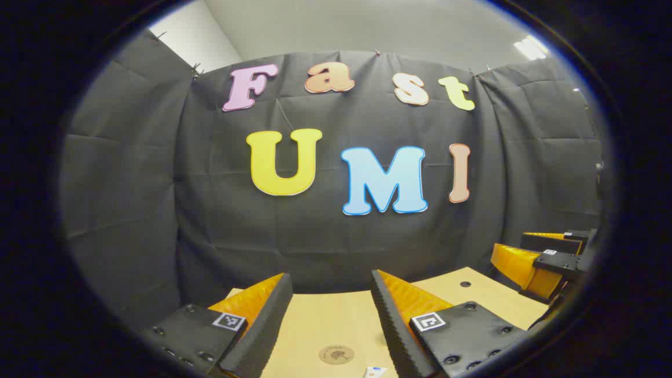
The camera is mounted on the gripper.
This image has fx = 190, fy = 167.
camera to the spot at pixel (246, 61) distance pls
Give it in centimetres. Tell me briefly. Around 86.5 centimeters.
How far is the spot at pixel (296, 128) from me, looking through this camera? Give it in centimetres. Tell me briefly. 85.5 centimeters, roughly.
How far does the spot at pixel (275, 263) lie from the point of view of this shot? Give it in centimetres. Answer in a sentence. It's 78.9 centimeters away.
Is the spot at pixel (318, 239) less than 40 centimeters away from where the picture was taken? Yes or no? No.
